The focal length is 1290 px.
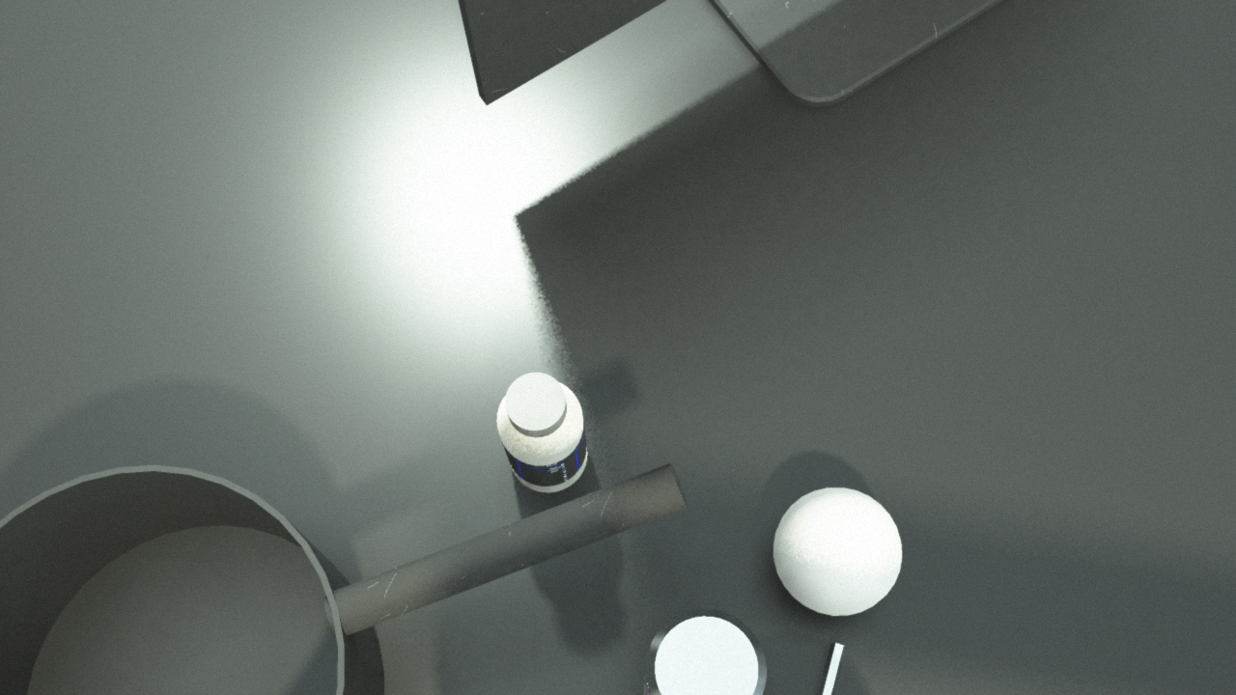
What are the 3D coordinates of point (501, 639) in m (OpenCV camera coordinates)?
(-0.063, 0.158, 0.699)

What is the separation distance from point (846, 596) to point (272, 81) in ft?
1.559

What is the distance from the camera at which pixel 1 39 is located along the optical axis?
0.831 m

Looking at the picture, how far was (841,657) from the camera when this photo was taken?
2.255 feet

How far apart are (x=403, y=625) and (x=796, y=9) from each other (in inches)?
17.64

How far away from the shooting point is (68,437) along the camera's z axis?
2.429ft

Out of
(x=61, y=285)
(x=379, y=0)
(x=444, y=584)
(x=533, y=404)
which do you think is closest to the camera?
(x=444, y=584)

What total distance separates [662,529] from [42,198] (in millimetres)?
431

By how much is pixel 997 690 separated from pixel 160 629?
17.75 inches

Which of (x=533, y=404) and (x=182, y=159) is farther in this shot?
(x=182, y=159)

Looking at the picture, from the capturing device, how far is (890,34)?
0.812 metres

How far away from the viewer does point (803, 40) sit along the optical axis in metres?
0.811

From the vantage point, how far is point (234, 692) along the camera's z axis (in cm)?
68.7

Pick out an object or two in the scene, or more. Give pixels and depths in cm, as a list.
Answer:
- ball [837, 551]: 64.6 cm

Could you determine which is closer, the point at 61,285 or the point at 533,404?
the point at 533,404

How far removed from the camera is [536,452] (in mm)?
655

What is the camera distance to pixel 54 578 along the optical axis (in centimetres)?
67.7

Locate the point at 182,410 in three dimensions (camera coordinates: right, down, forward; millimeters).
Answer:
(-252, 37, 745)
